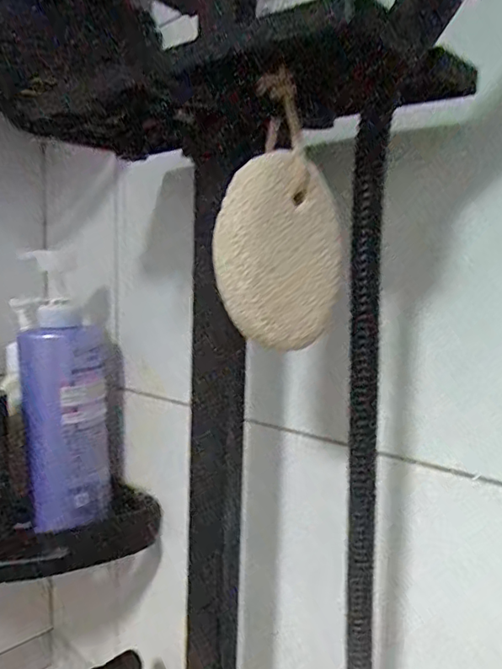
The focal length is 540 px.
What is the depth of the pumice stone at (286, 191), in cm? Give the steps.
Edges: (280, 66), (280, 350)
True span: about 12.4 cm
Apparent span = 350 - 66 = 284 px
Distance = focal length * true span / apparent span = 540 * 12.4 / 284 = 23.6 cm
